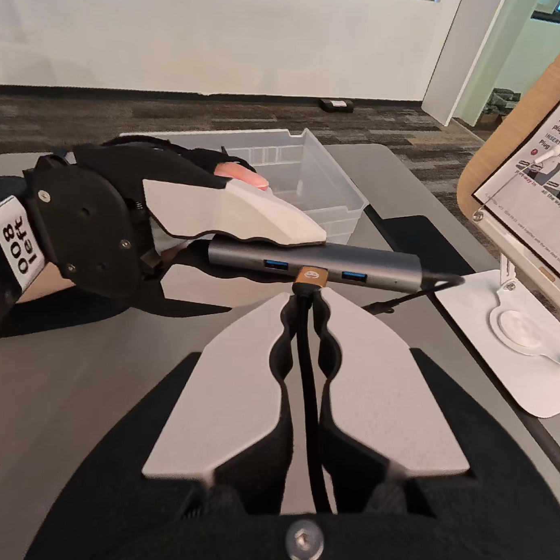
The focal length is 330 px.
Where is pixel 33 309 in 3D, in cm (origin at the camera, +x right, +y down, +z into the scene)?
(-26.3, 3.6, 37.7)

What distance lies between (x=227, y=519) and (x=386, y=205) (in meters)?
0.639

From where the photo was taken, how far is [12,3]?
213.2cm

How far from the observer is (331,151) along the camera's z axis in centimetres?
75.3

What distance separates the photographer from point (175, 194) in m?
0.170

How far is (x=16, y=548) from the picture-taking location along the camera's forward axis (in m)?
0.244

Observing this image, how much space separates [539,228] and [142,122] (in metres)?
2.522

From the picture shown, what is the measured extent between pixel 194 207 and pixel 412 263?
112 mm

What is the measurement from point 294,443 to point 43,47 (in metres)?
2.876

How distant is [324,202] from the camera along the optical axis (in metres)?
0.537

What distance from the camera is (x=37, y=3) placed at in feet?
7.070

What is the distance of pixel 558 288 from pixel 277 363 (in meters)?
0.331

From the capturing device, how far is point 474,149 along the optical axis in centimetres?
277.2

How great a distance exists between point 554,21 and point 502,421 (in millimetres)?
4459

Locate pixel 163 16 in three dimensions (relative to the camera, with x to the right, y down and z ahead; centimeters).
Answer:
(-70.9, -163.4, 233.9)

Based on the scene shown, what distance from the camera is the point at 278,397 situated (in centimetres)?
7.8

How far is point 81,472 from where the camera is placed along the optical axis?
0.064 meters

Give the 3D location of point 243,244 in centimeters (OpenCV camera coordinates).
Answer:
(-1.8, -1.7, 17.8)
